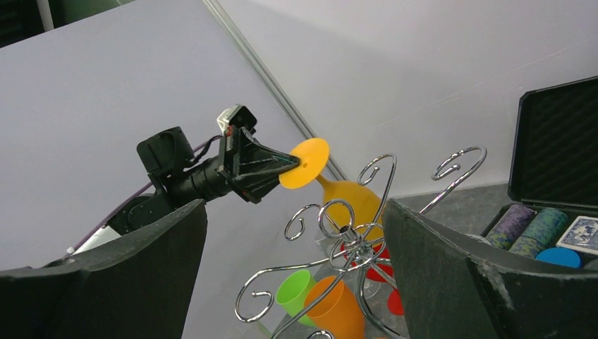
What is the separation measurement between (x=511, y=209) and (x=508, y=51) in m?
0.294

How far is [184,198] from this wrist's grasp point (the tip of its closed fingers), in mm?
329

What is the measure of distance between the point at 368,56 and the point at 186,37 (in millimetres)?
538

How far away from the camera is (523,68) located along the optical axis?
566 mm

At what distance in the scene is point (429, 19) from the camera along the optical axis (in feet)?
2.023

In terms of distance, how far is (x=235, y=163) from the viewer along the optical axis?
401 millimetres

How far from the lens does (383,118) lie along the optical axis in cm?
83.7

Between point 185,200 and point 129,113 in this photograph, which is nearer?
point 185,200

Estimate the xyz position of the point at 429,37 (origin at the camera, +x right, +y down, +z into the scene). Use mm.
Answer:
(278, -280, 639)

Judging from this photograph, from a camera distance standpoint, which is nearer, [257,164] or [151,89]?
[257,164]

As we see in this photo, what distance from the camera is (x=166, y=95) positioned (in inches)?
33.10

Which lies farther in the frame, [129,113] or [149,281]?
[129,113]

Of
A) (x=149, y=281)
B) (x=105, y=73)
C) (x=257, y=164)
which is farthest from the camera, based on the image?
(x=105, y=73)

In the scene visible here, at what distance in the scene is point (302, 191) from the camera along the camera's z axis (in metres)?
1.020

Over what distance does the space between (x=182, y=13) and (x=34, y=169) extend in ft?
1.888

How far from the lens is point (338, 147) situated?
102.8 centimetres

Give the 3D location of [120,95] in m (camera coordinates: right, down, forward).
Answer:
(-0.457, -0.193, 0.780)

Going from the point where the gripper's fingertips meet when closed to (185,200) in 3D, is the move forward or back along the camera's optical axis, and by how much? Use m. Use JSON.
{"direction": "forward", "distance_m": 0.288}

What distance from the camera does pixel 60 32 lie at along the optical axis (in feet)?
2.417

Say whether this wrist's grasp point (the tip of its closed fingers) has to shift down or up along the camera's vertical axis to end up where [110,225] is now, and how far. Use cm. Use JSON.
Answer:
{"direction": "down", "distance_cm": 5.5}

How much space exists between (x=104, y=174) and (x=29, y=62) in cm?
30.0

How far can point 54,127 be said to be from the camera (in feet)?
2.286

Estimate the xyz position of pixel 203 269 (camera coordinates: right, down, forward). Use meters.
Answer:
(-0.252, 0.264, 0.814)

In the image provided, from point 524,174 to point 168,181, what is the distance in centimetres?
61.5

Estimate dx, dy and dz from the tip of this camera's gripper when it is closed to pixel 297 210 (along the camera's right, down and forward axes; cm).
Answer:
(0.3, 11.2, 85.0)

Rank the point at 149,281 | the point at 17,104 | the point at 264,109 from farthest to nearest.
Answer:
the point at 264,109, the point at 17,104, the point at 149,281

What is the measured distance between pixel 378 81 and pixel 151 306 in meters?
0.777
